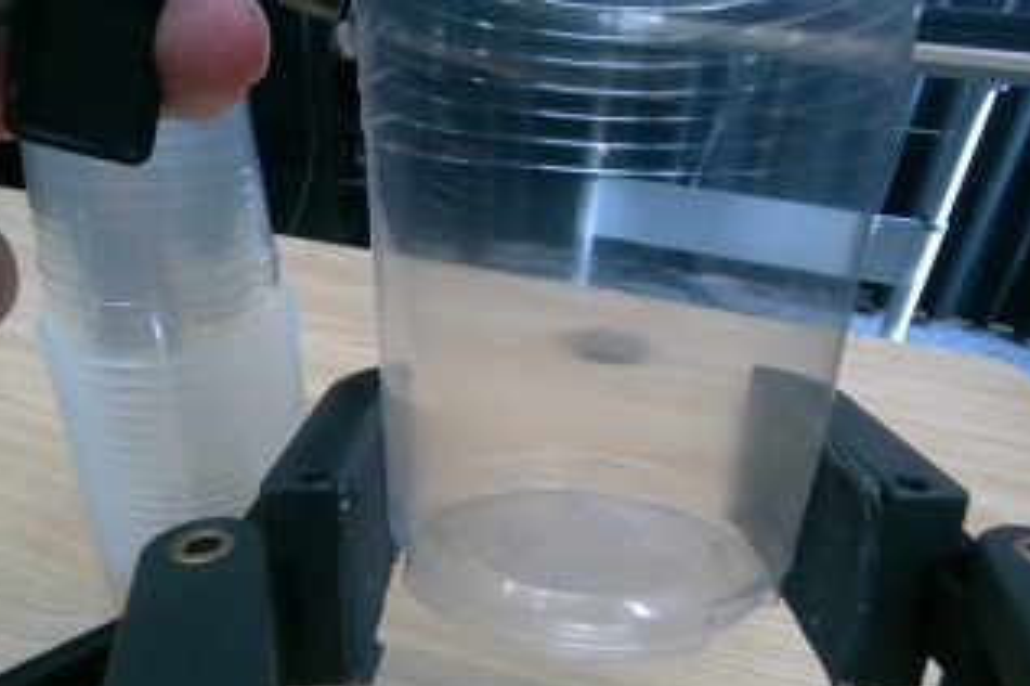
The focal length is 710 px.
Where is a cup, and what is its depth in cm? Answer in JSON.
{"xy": [628, 151], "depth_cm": 6.7}
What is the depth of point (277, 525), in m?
0.077
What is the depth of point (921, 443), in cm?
34.5
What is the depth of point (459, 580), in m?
0.086
